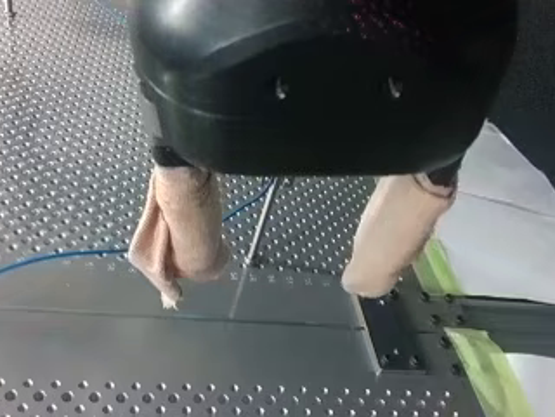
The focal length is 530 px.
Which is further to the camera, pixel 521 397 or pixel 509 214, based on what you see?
pixel 509 214

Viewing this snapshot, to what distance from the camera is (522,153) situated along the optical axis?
0.966 meters

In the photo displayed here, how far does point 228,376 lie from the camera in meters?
0.437

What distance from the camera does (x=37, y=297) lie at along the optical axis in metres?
0.457

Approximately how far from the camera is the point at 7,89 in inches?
26.72

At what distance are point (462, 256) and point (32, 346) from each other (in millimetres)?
496

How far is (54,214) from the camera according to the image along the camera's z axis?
0.538 metres

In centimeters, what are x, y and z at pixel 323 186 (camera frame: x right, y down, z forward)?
(6.0, -2.8, 69.6)

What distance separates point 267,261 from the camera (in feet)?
1.859

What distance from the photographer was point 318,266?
0.580 metres

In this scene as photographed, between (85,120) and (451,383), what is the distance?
52.1 centimetres

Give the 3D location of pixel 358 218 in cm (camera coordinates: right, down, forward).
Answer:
(10.2, 1.2, 66.7)

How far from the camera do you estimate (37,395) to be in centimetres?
39.3

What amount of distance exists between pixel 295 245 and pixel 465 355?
0.208 m

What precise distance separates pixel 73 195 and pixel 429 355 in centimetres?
40.1

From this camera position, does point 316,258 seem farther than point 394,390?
Yes

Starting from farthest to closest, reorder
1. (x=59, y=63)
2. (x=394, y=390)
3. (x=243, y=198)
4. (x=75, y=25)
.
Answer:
1. (x=75, y=25)
2. (x=59, y=63)
3. (x=243, y=198)
4. (x=394, y=390)

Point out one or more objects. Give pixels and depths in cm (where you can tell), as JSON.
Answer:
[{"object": "thin post", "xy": [262, 219], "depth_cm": 52.2}, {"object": "blue cable", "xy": [19, 264]}]
